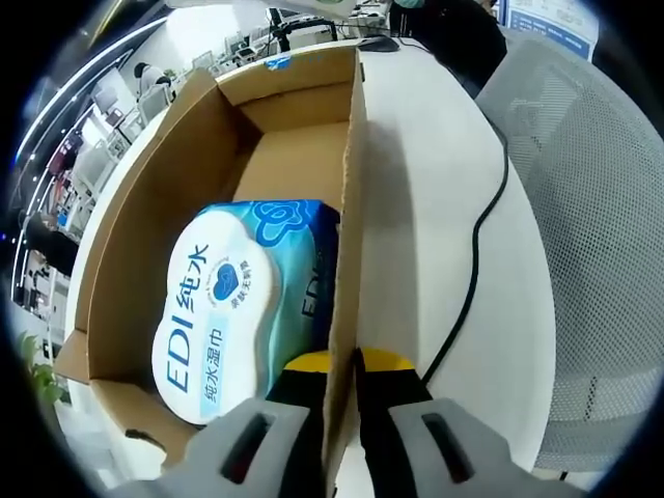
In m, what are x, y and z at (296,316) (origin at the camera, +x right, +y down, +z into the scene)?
(-0.020, 0.027, 0.088)

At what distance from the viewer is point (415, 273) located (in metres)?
0.133

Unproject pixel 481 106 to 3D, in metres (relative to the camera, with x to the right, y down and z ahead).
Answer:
(0.186, -0.198, 0.204)

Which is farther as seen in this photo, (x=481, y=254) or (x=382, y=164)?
(x=382, y=164)

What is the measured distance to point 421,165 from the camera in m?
0.168

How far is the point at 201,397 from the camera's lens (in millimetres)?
63

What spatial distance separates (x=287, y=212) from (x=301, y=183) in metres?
0.082

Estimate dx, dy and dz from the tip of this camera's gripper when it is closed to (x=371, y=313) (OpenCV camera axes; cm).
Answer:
(1.9, -1.4, 0.3)

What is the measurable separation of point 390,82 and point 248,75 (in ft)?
0.665

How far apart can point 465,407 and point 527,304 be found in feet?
0.264

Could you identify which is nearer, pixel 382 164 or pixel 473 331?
pixel 473 331

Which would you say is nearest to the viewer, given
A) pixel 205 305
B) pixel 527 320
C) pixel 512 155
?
pixel 205 305

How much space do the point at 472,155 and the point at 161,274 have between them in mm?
282

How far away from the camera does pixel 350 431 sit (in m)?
0.098

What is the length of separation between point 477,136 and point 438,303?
0.184 m

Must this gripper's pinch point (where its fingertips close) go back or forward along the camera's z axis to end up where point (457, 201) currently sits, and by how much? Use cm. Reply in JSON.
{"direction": "forward", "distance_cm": 2.5}

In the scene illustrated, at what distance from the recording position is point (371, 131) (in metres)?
0.195

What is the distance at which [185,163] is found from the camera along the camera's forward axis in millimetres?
138

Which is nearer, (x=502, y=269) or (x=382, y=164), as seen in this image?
(x=502, y=269)

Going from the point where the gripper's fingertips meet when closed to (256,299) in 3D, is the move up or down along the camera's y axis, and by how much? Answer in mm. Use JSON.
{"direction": "up", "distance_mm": 33}

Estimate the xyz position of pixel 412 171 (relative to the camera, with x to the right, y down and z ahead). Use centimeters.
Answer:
(5.6, -6.7, 16.7)

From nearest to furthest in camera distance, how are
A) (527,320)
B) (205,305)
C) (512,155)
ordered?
(205,305) → (527,320) → (512,155)

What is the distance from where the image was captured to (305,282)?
9.4cm

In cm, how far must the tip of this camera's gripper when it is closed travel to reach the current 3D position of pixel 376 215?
8.7

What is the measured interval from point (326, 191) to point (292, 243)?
0.087m

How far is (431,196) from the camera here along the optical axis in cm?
15.4

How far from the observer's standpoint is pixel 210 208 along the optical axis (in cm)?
11.1
